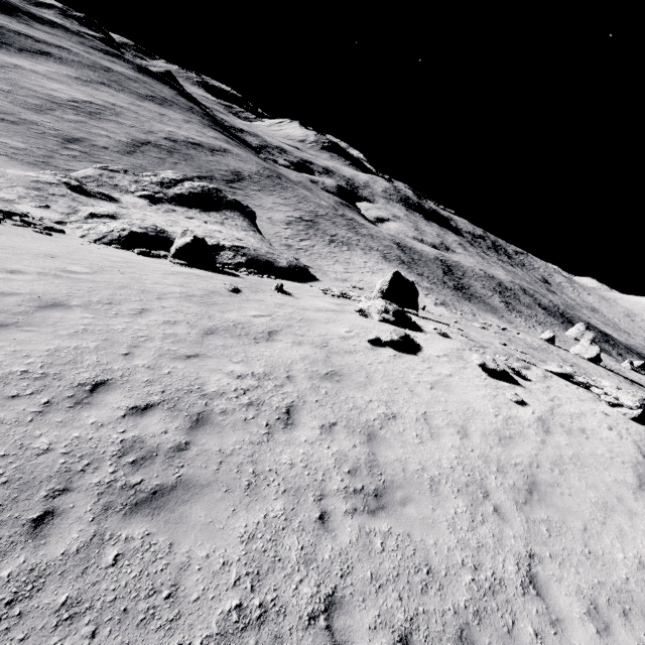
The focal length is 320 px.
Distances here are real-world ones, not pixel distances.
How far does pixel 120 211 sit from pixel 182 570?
1213 inches

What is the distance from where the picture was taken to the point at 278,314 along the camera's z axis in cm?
1354

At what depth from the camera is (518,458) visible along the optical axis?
8.81 m

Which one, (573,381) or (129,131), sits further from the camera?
(129,131)

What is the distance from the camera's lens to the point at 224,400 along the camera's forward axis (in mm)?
7535

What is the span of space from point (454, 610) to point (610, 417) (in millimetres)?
10770

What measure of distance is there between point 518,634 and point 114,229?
24.4 m

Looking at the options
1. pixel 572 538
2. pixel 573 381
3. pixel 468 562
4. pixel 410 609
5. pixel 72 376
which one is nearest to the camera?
pixel 410 609

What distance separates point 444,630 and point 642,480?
874 centimetres

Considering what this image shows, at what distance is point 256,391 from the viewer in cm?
826

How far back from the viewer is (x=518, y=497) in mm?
7645

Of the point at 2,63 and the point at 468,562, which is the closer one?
the point at 468,562

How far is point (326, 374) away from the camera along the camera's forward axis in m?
10.1

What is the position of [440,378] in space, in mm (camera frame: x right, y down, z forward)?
(4355, 2057, 11859)

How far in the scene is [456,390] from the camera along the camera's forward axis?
11273mm

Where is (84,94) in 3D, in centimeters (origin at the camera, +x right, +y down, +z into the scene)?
(-5677, -5437, 7681)

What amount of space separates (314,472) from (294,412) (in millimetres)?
1708

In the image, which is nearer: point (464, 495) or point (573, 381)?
point (464, 495)

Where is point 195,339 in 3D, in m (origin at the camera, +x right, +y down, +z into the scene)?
(-3.80, 0.50, 9.62)

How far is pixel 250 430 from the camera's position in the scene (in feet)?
23.0

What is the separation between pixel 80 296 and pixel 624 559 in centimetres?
1542

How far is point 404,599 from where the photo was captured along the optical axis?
5062mm

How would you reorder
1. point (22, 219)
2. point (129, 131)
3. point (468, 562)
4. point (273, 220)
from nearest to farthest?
point (468, 562) < point (22, 219) < point (273, 220) < point (129, 131)
